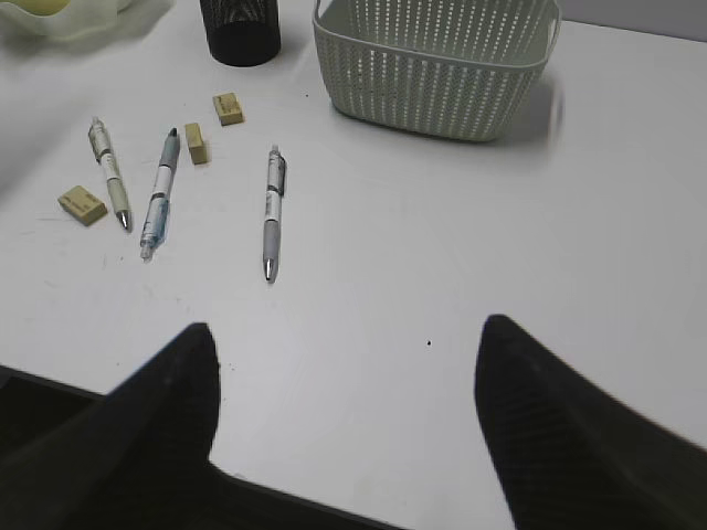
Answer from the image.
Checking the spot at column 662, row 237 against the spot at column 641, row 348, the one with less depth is the spot at column 641, row 348.
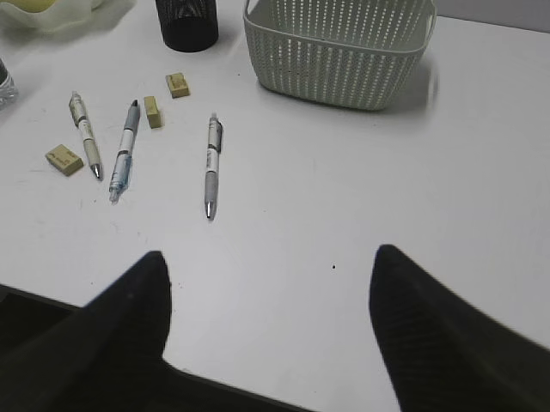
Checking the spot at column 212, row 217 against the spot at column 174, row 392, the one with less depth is the spot at column 174, row 392.
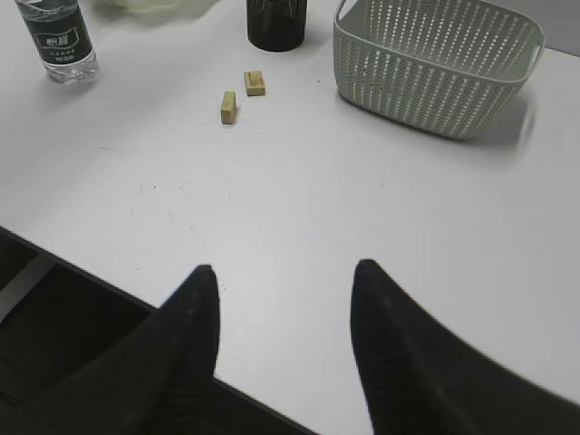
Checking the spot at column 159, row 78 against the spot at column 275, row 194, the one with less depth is the spot at column 275, row 194.
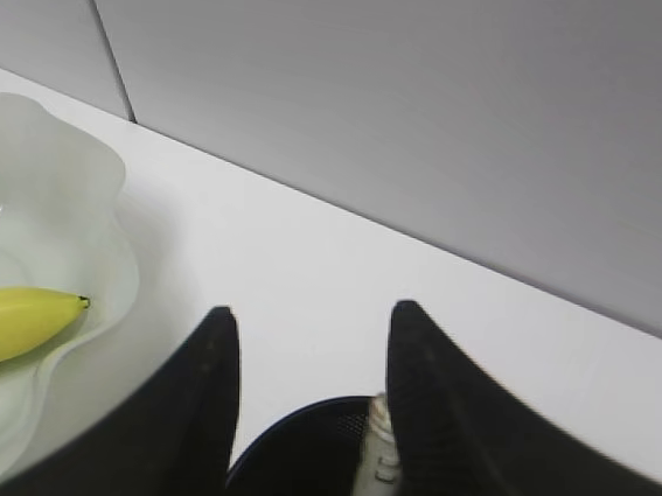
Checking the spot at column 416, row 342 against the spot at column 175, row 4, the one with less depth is the spot at column 416, row 342.
